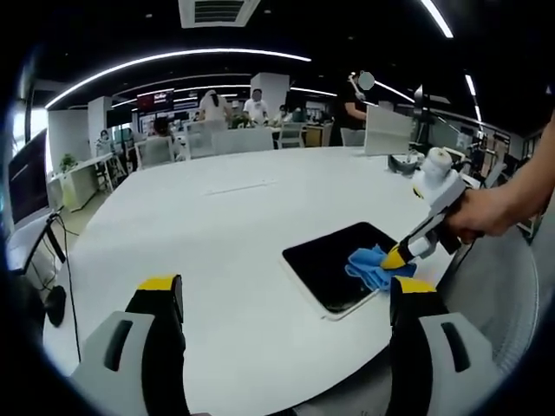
Prompt: depth of the blue cloth seen at (x=374, y=266)
Response: 26.8 cm, roughly.

Prompt: Camera distance of the surface at (x=214, y=108)?
Response: It's about 206.6 cm away.

Prompt: which one is more distant the surface at (x=209, y=114) or the surface at (x=259, y=223)
Response: The surface at (x=209, y=114) sits farther back.

